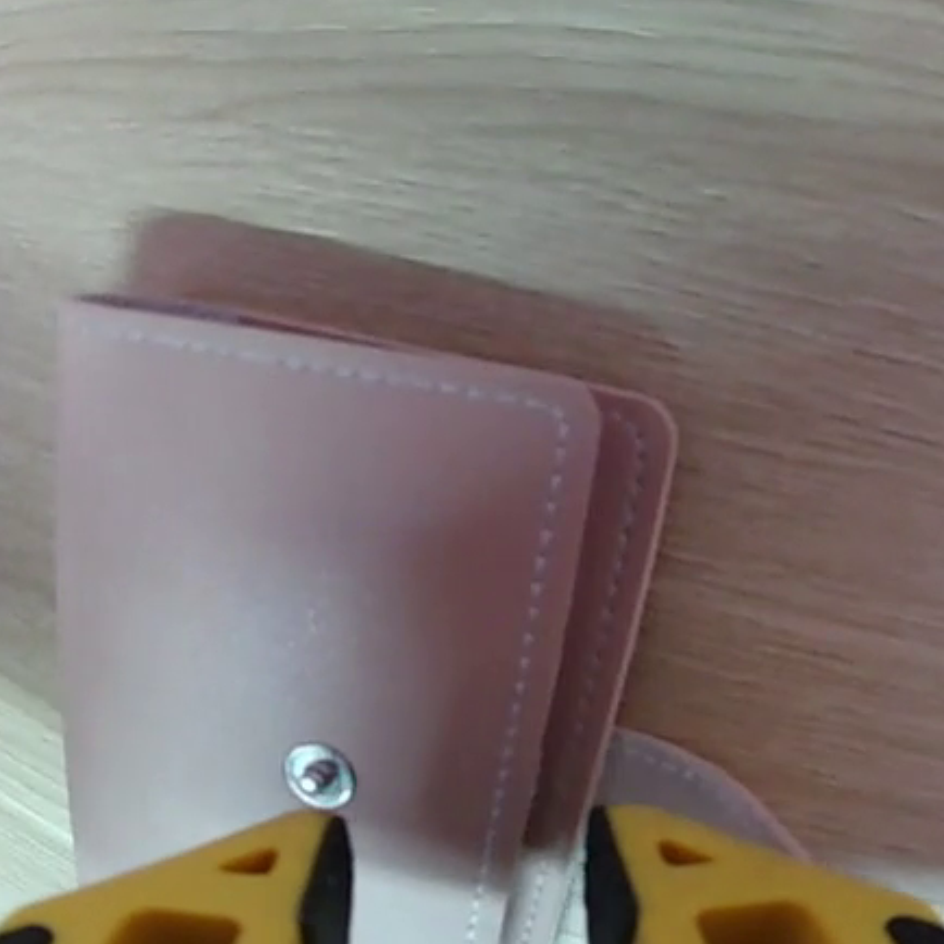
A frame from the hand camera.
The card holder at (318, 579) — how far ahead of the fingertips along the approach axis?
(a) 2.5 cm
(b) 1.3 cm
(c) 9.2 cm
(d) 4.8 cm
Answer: (a) 2.5 cm
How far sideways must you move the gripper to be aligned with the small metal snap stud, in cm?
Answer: Left 2.0 cm.
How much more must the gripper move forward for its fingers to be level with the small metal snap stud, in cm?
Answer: 1.6 cm.
